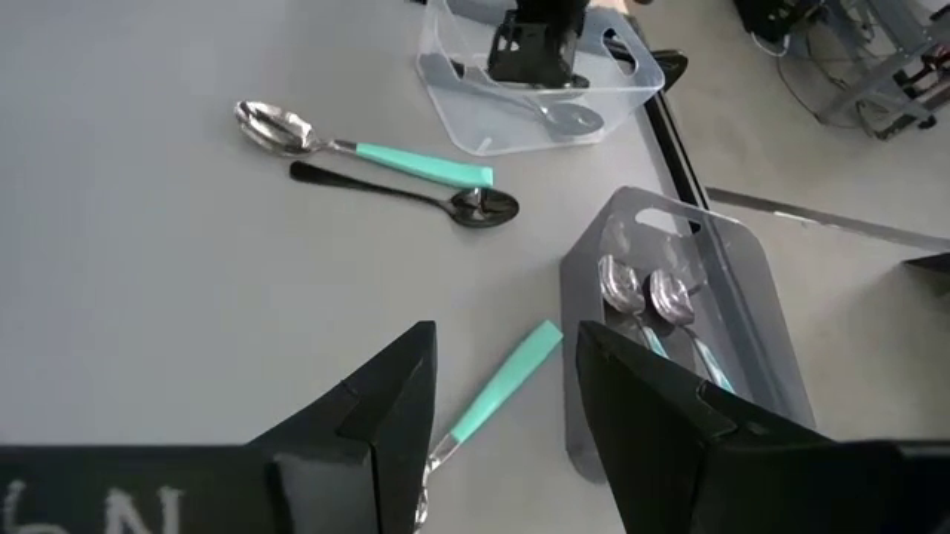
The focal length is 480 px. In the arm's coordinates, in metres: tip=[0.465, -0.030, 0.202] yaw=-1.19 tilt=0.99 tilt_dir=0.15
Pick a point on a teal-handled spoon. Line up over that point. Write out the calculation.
Teal-handled spoon: pixel (502, 380)
Going straight down, the gripper lands at: (374, 484)
Error right in the image ≈ 0.073 m
Error up in the image ≈ 0.064 m
Image right, in the arm's axes = (cos(yaw), sin(yaw)) = (cos(-1.19), sin(-1.19)) = (0.372, -0.928)
Image up, in the arm's axes = (-sin(yaw), cos(yaw)) = (0.928, 0.372)
Move = error right × image right + error up × image up = 0.073 × (0.372, -0.928) + 0.064 × (0.928, 0.372) = (0.087, -0.044) m
Goal = tip + move = (0.465, -0.030) + (0.087, -0.044) = (0.552, -0.074) m
Distance to move = √(0.087² + (-0.044)²) = 0.097 m
Lined up to begin with (within 0.02 m)? 0.097 ≥ 0.02, so no
